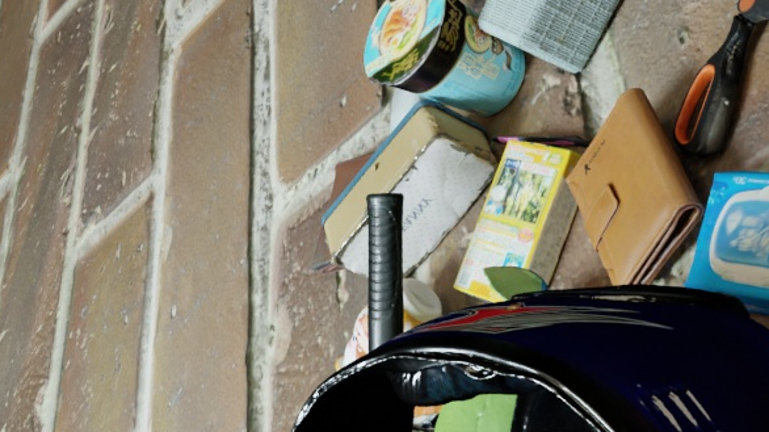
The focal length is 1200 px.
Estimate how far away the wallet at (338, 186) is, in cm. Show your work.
Edges: (353, 157), (322, 273)
Actual size ~ 12.1 cm
Size in pixels = sqrt((353 - 322)**2 + (273 - 157)**2) = 120 px
Depth = focal length * actual size / size in pixels = 1200 * 12.1 / 120 = 121.0 cm
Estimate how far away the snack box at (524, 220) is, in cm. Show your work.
Edges: (551, 145), (493, 301)
Actual size ~ 14.1 cm
Size in pixels = sqrt((551 - 493)**2 + (301 - 145)**2) = 166 px
Depth = focal length * actual size / size in pixels = 1200 * 14.1 / 166 = 101.9 cm
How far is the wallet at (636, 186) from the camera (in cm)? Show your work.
Edges: (637, 88), (616, 285)
Actual size ~ 15.1 cm
Size in pixels = sqrt((637 - 616)**2 + (285 - 88)**2) = 198 px
Depth = focal length * actual size / size in pixels = 1200 * 15.1 / 198 = 91.5 cm
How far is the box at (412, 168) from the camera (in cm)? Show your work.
Edges: (471, 121), (347, 269)
Actual size ~ 17.7 cm
Size in pixels = sqrt((471 - 347)**2 + (269 - 121)**2) = 193 px
Depth = focal length * actual size / size in pixels = 1200 * 17.7 / 193 = 110.1 cm
